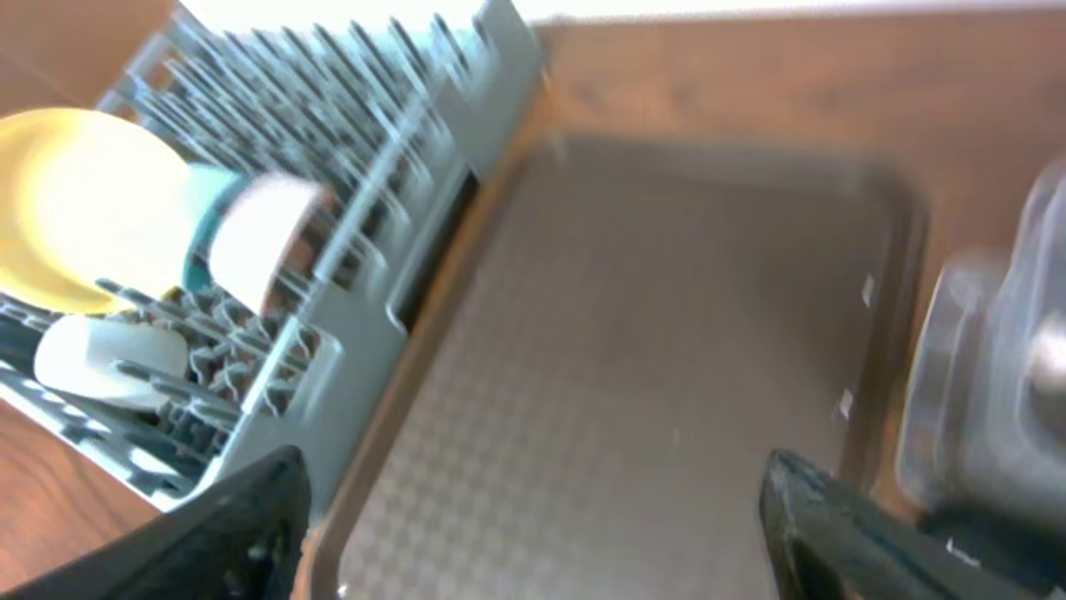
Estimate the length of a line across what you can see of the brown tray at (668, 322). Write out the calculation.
Physical size ≈ 32.8 cm
Opposite edges: (400, 368), (901, 368)
Size in pixels = 901 - 400 = 501 px
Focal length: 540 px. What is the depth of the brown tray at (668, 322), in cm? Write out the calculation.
Distance = focal length * physical size / size in pixels = 540 * 32.8 / 501 = 35.4 cm
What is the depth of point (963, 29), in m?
0.38
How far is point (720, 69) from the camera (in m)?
0.44
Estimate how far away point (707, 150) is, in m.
0.41
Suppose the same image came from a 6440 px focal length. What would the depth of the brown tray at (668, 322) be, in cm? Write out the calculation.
Distance = focal length * physical size / size in pixels = 6440 * 32.8 / 501 = 421.6 cm
